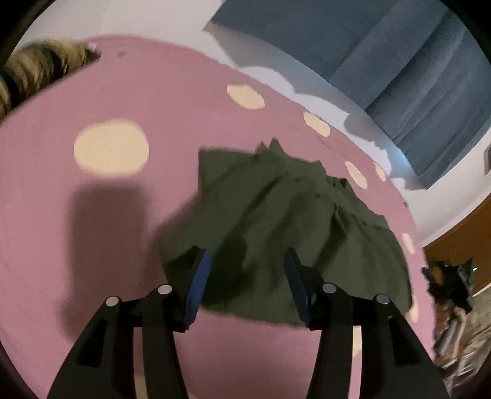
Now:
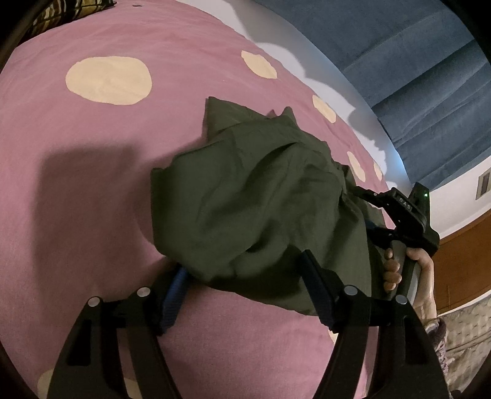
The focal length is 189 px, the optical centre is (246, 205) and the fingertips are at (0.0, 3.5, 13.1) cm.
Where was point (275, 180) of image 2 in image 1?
[261, 222]
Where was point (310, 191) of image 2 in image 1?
[294, 223]
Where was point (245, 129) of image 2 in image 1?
[232, 179]
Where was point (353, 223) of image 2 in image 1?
[340, 238]
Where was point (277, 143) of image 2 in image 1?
[262, 183]
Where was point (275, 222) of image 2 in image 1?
[262, 262]
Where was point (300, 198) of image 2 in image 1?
[284, 232]
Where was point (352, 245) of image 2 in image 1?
[340, 258]
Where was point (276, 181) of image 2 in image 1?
[262, 223]
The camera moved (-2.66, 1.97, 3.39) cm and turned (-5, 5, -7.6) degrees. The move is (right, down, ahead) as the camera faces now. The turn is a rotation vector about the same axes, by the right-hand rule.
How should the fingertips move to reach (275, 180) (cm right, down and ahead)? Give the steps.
In image 1: (261, 222)
Lens distortion: small
With the camera's turn undone = (261, 222) rotated by (5, -5, 7.6) degrees = (243, 206)
Parallax in x = 243 - 275 = -32 px
Pixels from centre = 243 - 246 = -3 px
Depth = (focal length * move right - pixels from centre * move ahead) / parallax = (189 * (-2.66) - (-3) * 3.39) / (-32) = (-502.74 - (-10.17)) / (-32) = -492.57 / (-32) = 15.4 cm
Right of the camera = (x - centre x) * depth / focal length = (275 - 246) * 15.4 / 189 = 2.4 cm
Down from the camera = (y - centre y) * depth / focal length = (180 - 205) * 15.4 / 189 = -2.0 cm
Offset = (right, down, depth) - fingertips = (2.4, -2.0, 15.4) - (0.0, 3.5, 13.1) = (2.4, -5.5, 2.3) cm
Between the fingers? no
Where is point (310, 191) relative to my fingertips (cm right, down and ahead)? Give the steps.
In image 1: (294, 223)
Lens distortion: small
With the camera's turn undone = (294, 223) rotated by (5, -5, 7.6) degrees = (275, 211)
Parallax in x = 275 - 310 = -35 px
Pixels from centre = 275 - 246 = 29 px
Depth = (focal length * move right - pixels from centre * move ahead) / parallax = (189 * (-2.66) - 29 * 3.39) / (-35) = (-502.74 - 98.31) / (-35) = -601.05 / (-35) = 17.2 cm
Right of the camera ≈ 6.1 cm
Down from the camera ≈ -1.4 cm
Offset = (right, down, depth) - fingertips = (6.1, -1.4, 17.2) - (0.0, 3.5, 13.1) = (6.1, -4.9, 4.1) cm
Between the fingers? no
